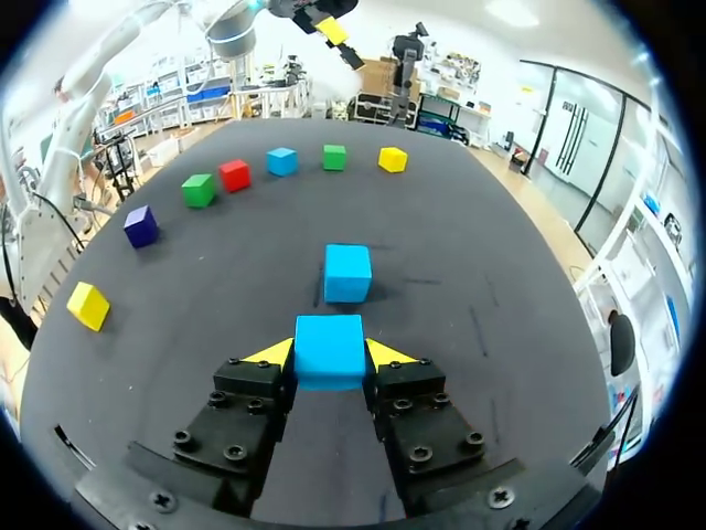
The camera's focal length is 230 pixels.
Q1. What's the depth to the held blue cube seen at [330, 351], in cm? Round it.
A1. About 9 cm.

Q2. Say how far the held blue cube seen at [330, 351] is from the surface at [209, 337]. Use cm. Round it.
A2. roughly 10 cm

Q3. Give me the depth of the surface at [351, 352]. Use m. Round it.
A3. Its depth is about 0.09 m.

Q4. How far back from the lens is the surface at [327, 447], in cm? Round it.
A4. Depth: 10 cm.

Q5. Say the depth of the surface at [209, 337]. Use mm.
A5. Around 137 mm.

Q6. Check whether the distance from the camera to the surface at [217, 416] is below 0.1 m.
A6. Yep.

